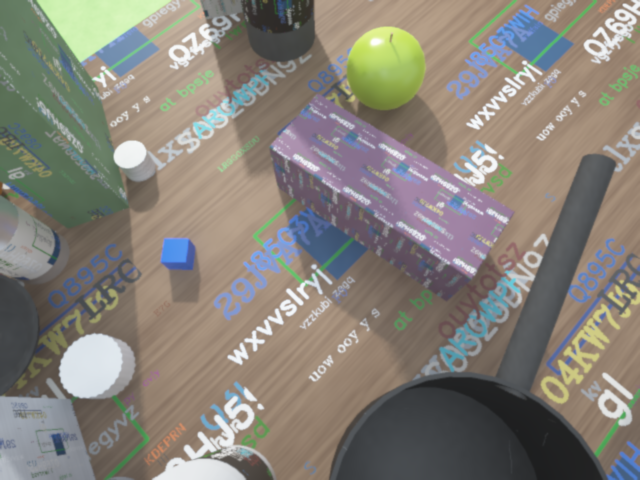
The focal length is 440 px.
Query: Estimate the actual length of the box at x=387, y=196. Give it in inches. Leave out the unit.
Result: 7.5
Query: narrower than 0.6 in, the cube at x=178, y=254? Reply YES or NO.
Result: NO
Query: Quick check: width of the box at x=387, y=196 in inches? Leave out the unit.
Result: 3.7
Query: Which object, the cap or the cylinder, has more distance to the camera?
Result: cylinder
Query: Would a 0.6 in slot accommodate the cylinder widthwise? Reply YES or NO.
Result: NO
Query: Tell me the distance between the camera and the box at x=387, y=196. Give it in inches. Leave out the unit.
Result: 13.8
